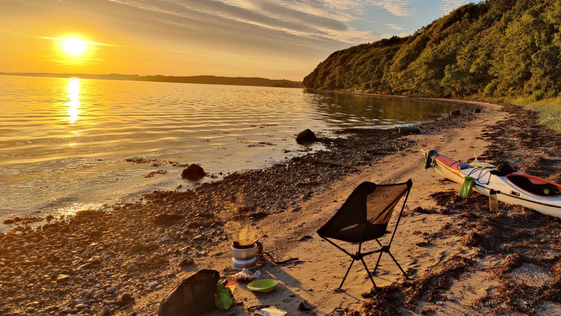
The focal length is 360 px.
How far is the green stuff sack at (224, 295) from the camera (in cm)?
509.0
